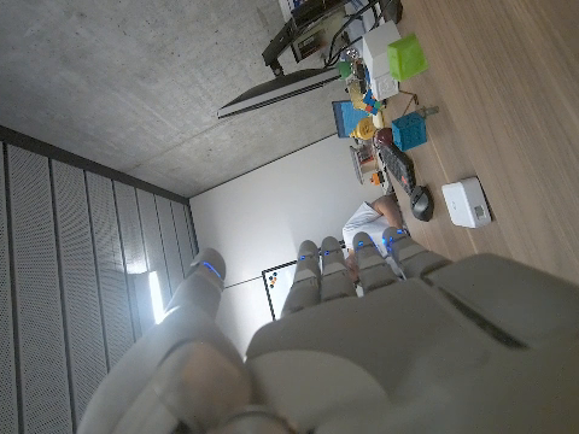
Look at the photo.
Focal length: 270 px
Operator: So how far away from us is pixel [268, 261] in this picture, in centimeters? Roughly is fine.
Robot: 229 cm.
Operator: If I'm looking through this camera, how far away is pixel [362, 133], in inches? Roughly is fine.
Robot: 51 in.
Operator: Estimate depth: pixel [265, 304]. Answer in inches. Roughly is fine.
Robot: 86 in.
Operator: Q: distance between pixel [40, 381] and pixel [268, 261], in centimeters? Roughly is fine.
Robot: 158 cm.
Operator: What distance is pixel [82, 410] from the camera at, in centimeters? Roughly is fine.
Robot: 112 cm.
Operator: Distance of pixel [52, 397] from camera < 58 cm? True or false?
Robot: False.
